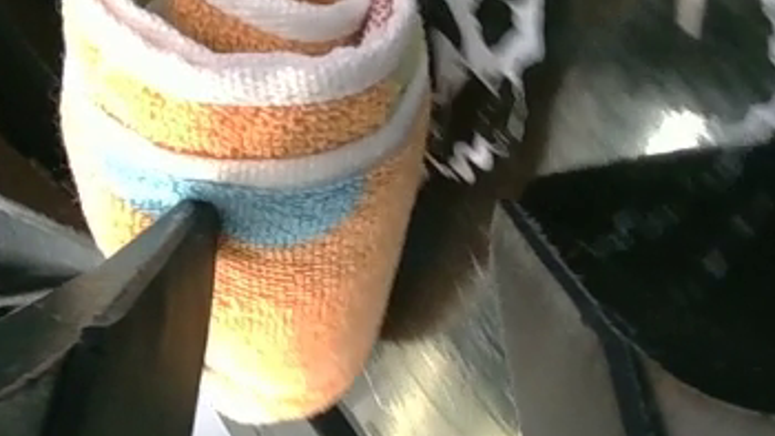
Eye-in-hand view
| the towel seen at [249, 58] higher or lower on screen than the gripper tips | higher |
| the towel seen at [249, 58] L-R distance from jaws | left: 15 millimeters |
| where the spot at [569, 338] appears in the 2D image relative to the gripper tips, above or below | below |
